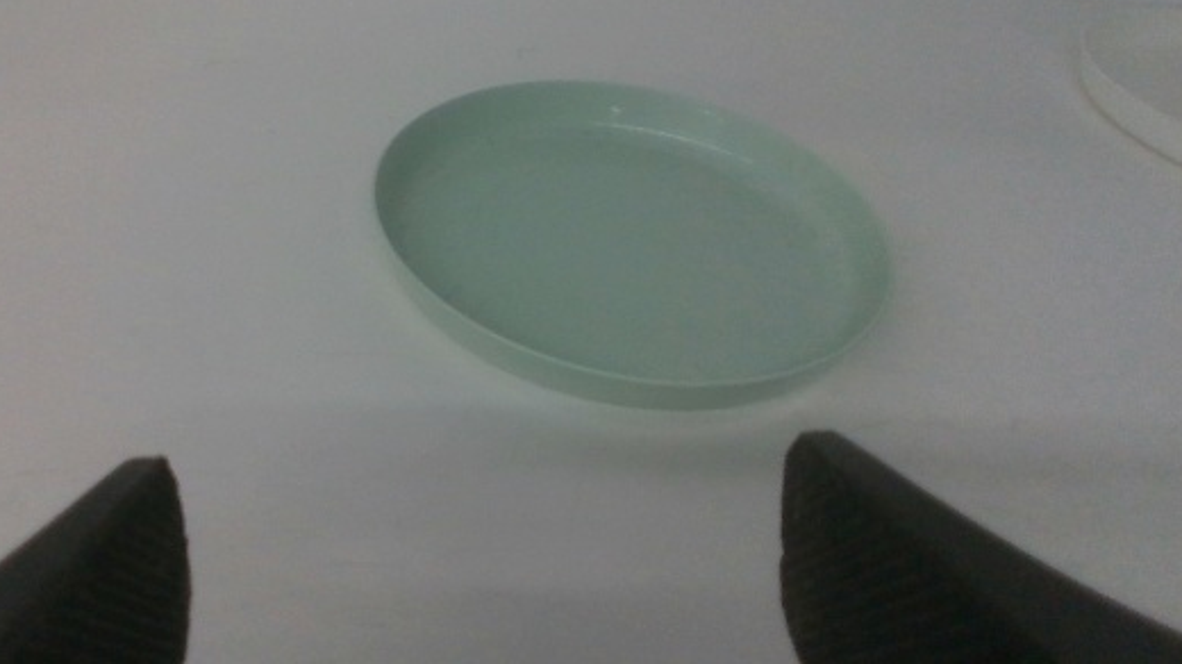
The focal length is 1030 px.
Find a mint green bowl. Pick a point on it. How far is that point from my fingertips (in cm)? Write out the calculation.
Where the fingertips would meet: pixel (505, 507), depth: about 11.9 cm
Mint green bowl: pixel (635, 246), depth: about 37.8 cm
Ahead = object depth - fingertip depth = 37.8 - 11.9 = 25.9 cm
Right of the fingertips: about 5.6 cm
Down from the fingertips: about -3.3 cm
Total distance = sqrt(ahead^2 + right^2 + down^2) = sqrt(25.9^2 + 5.6^2 + (-3.3)^2) = 26.7 cm
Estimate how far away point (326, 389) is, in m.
0.31
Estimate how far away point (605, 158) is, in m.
0.42
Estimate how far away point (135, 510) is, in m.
0.10
